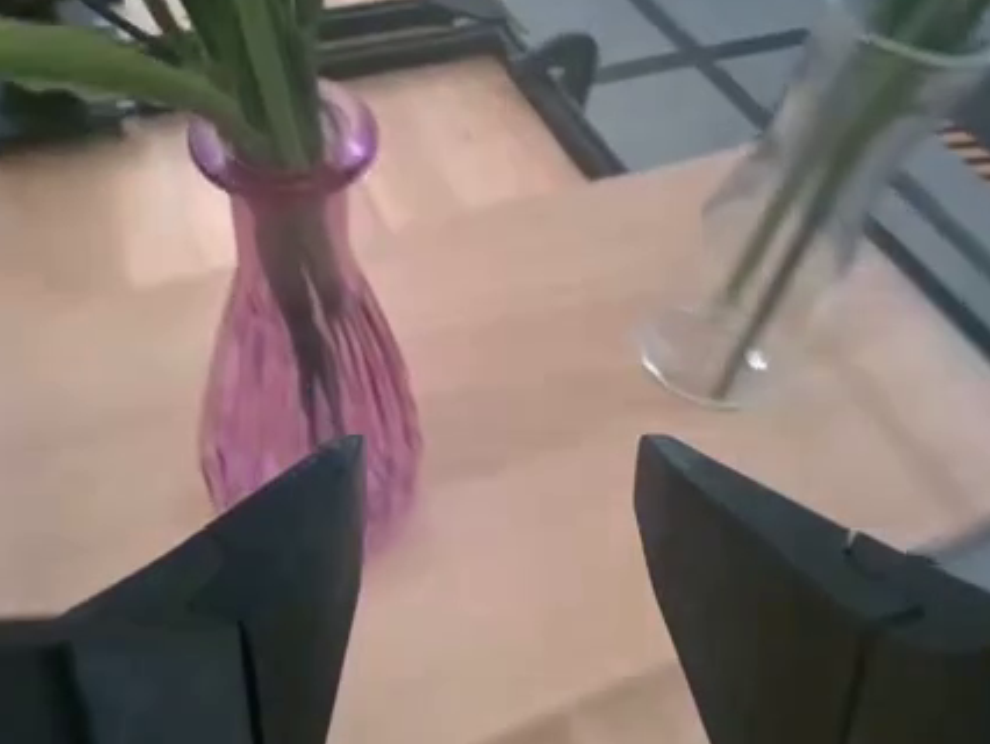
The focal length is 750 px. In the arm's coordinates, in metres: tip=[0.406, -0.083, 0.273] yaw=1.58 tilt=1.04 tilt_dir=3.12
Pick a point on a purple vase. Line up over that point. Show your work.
Purple vase: at (298, 375)
Where the gripper would land: (434, 701)
Gap right in the image ≈ -0.038 m
Gap up in the image ≈ 0.056 m
Image right, in the arm's axes = (cos(yaw), sin(yaw)) = (cos(1.58), sin(1.58)) = (-0.009, 1.000)
Image up, in the arm's axes = (-sin(yaw), cos(yaw)) = (-1.000, -0.009)
Move = gap right · image right + gap up · image up = -0.038 · (-0.009, 1.000) + 0.056 · (-1.000, -0.009) = (-0.056, -0.039) m
Target = tip + move = (0.406, -0.083) + (-0.056, -0.039) = (0.350, -0.122) m
Distance to move = √((-0.056)² + (-0.039)²) = 0.068 m
Lined up before moving (within 0.02 m)? 0.068 ≥ 0.02, so no
